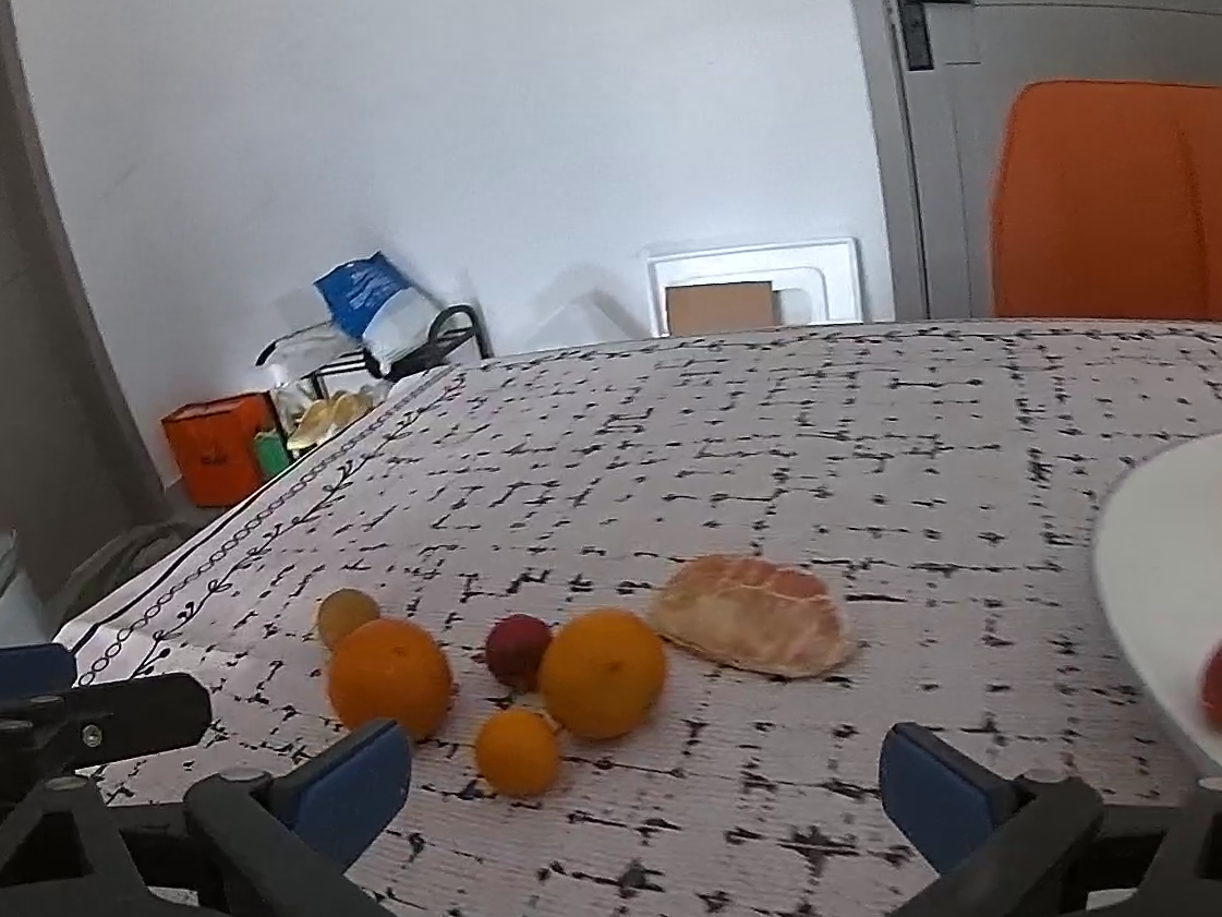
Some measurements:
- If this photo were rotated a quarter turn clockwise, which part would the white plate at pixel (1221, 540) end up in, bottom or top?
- bottom
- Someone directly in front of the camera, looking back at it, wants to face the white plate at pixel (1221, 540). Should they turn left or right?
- left
